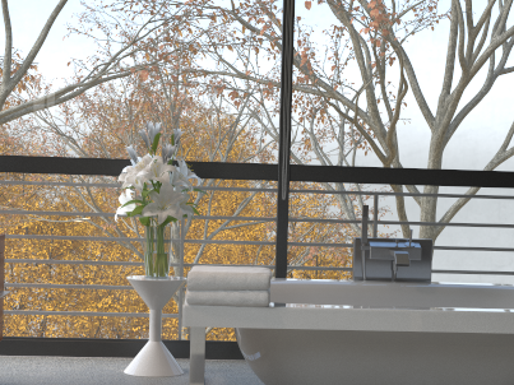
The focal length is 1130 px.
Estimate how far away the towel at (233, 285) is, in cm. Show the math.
Endpoints: (186, 284), (270, 286)
True size ~ 32.5 cm
Size in pixels = sqrt((270 - 186)**2 + (286 - 284)**2) = 84 px
Depth = focal length * true size / size in pixels = 1130 * 32.5 / 84 = 437.2 cm
